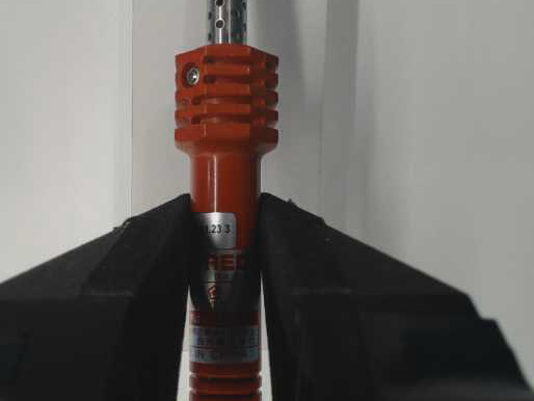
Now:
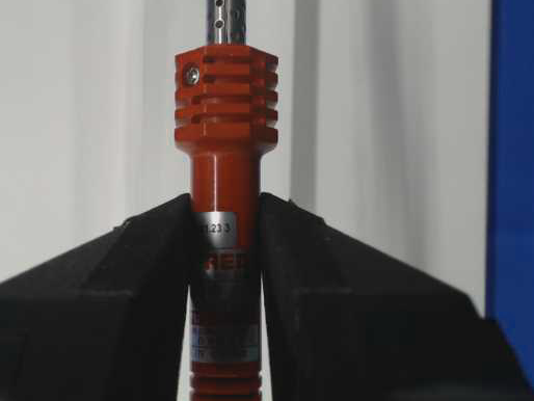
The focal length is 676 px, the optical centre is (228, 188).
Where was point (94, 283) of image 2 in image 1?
on the gripper
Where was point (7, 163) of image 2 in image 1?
out of view
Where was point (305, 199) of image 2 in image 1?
hidden
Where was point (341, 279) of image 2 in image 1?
on the gripper
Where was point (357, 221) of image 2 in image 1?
hidden
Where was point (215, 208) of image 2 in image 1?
moved
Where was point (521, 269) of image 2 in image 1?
out of view
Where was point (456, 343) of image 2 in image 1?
on the gripper
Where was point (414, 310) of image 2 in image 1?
on the gripper
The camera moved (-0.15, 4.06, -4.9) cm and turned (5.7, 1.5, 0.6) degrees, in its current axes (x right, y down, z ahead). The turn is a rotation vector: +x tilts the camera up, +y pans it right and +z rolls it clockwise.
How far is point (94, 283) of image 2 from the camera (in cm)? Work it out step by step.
In image 1: it moves with the camera, so can't triangulate
Depth by eye ≈ 8.9 cm
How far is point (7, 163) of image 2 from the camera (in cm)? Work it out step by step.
In image 1: out of view, so can't triangulate
Depth by eye ≈ 25.1 cm
